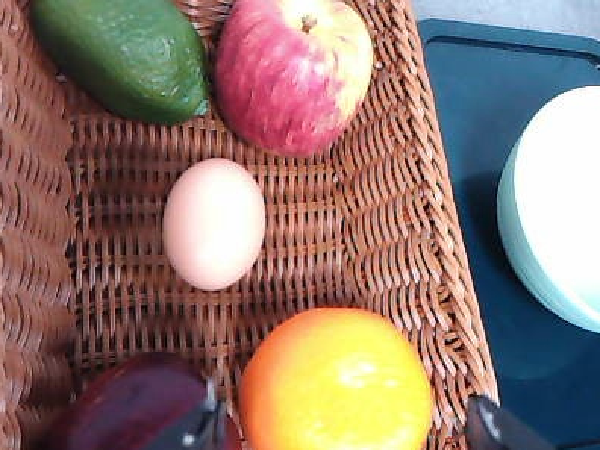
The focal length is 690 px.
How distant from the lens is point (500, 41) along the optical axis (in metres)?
0.440

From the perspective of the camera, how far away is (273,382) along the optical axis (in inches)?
10.24

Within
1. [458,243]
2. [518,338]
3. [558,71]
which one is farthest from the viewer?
[558,71]

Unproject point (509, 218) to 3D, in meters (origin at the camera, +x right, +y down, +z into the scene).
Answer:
(0.107, -0.003, 0.344)

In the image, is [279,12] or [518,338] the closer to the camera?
[279,12]

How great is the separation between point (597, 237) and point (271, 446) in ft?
0.813

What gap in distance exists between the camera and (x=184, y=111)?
316 millimetres

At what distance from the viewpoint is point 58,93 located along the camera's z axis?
0.327 metres

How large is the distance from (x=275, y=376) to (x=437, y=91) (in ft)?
0.739

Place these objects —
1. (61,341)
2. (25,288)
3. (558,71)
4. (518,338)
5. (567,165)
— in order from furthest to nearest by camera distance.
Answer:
(558,71) > (567,165) > (518,338) > (61,341) > (25,288)

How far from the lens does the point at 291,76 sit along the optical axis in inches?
11.59

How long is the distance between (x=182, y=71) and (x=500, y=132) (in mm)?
208

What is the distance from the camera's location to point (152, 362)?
0.822 feet

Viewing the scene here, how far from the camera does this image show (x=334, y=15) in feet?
1.027

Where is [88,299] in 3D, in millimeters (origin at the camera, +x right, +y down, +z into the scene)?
(-90, 32, 302)

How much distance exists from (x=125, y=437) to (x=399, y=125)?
191mm

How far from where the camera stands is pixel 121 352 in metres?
0.297

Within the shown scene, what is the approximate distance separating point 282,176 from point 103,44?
0.342ft

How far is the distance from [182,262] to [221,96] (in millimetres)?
82

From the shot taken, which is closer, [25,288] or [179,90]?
[25,288]

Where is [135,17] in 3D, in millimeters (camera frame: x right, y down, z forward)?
(-67, -86, 296)

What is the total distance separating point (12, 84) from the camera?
285 mm

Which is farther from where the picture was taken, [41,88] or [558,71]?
[558,71]
